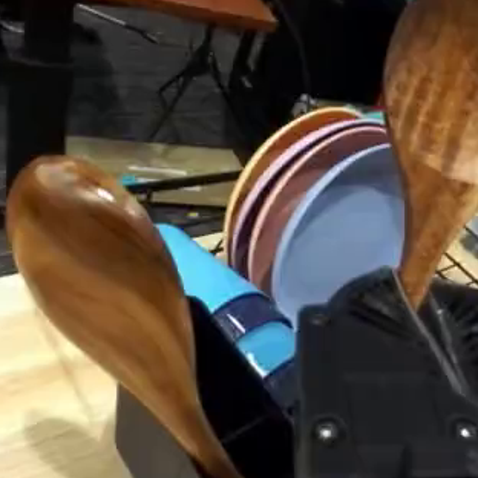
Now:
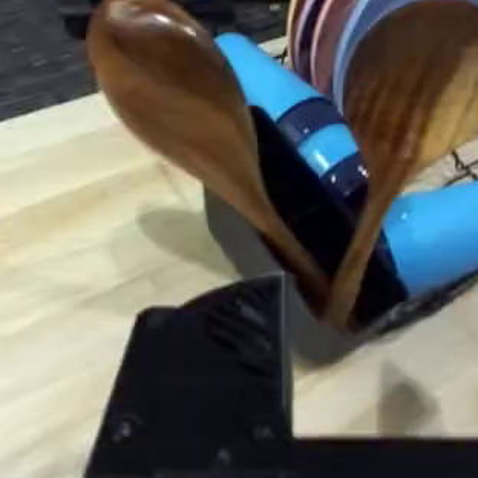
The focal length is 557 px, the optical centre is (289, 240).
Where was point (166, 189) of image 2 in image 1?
[65, 392]
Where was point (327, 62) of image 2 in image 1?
[266, 256]
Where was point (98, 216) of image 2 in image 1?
out of view
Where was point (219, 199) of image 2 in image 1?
[139, 406]
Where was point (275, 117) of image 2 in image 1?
[212, 310]
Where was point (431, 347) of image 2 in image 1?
out of view
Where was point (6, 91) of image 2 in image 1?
out of view
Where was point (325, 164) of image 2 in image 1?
[265, 366]
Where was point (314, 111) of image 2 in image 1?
[252, 306]
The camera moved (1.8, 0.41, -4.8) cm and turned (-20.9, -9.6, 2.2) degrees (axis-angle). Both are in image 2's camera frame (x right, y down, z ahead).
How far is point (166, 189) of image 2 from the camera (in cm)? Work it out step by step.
Same point in image 1: (65, 392)
Lens distortion: small
Corrected for the turn = (65, 392) rotated by (20.9, 9.6, -2.2) degrees = (175, 188)
Shift in x = 175 - 166 = 9 px, too small to triangulate
Depth ≈ 45.8 cm
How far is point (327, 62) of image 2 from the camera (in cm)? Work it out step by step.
Same point in image 1: (266, 256)
Lens distortion: small
Corrected for the turn = (266, 256) rotated by (20.9, 9.6, -2.2) degrees = (359, 43)
Shift in x = 359 - 327 = 32 px
Pixels from centre = 359 - 289 = 70 px
Depth = (focal length · move right - pixels from centre · move ahead) / shift = (557 · 1.8 - 70 · (-4.8)) / 32 = (1002.6 - (-336)) / 32 = 1338.6 / 32 = 41.8 cm
